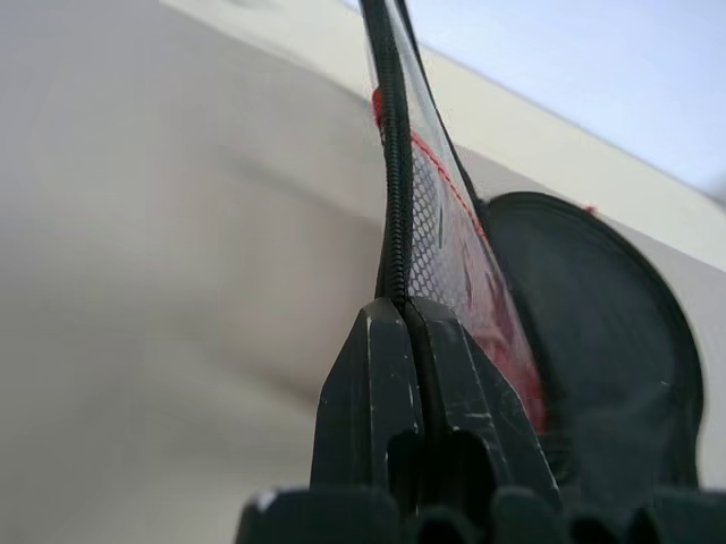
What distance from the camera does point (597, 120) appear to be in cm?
46.9

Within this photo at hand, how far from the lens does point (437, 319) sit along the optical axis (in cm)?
7.6

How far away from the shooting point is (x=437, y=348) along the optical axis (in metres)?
0.07

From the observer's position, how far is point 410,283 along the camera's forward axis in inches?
3.88

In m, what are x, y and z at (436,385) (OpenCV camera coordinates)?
(0.011, 0.016, 0.064)

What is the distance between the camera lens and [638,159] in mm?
506

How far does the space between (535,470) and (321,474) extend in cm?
2.8

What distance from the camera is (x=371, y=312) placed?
3.13 inches

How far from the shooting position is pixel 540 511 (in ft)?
0.18

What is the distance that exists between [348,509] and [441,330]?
32 mm

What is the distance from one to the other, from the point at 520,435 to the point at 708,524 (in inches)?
0.87

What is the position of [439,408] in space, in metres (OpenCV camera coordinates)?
(0.011, 0.019, 0.062)

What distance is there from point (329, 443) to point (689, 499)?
0.04 metres

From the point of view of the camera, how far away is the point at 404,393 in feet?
0.20

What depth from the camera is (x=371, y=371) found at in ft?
0.21

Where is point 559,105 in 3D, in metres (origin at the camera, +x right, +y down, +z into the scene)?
(0.203, -0.174, 0.459)
